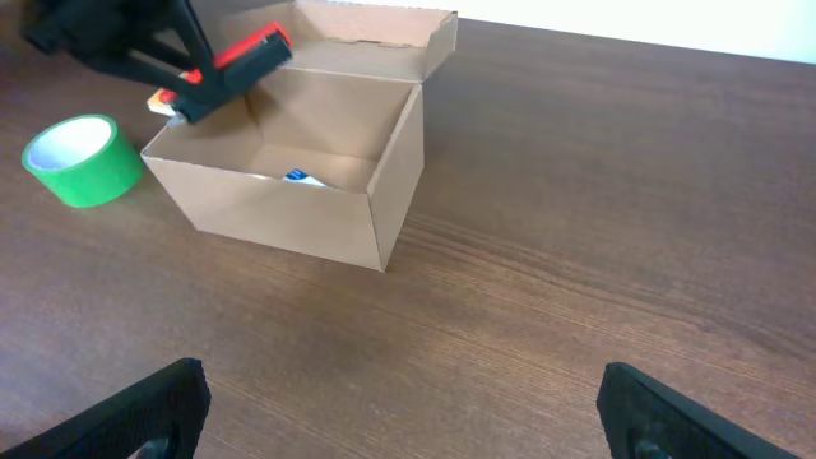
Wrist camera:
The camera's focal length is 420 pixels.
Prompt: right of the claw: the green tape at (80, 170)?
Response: no

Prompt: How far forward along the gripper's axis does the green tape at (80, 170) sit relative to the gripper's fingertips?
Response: 12 inches

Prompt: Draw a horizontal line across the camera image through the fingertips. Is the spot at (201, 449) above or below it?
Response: below

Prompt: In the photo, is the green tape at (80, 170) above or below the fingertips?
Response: above

